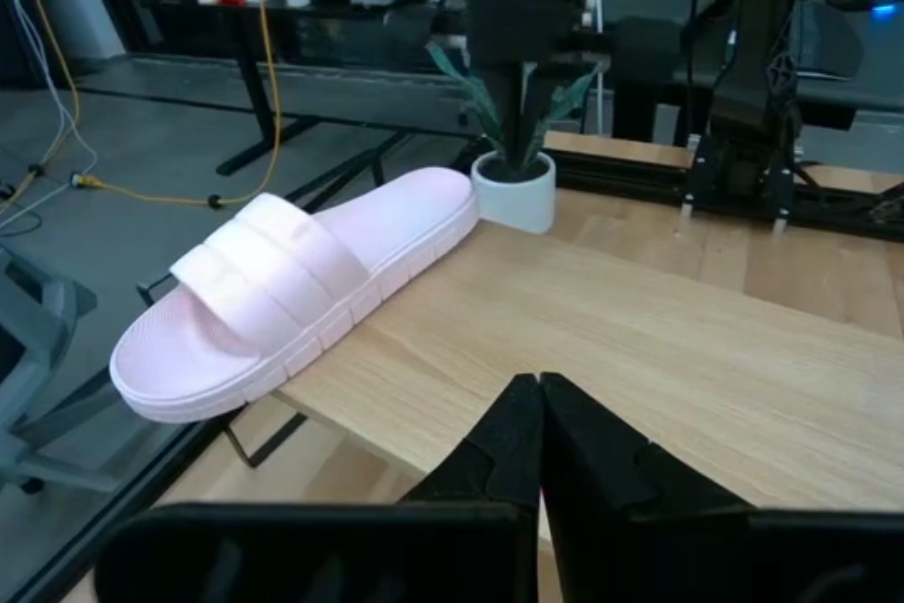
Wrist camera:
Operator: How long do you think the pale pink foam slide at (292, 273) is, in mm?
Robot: 230 mm
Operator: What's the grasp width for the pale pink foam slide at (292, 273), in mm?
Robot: 91 mm
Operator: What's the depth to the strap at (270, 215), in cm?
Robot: 31 cm
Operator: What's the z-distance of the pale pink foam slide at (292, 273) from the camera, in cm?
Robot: 29 cm
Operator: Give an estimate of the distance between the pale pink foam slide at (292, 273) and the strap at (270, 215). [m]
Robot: 0.04 m
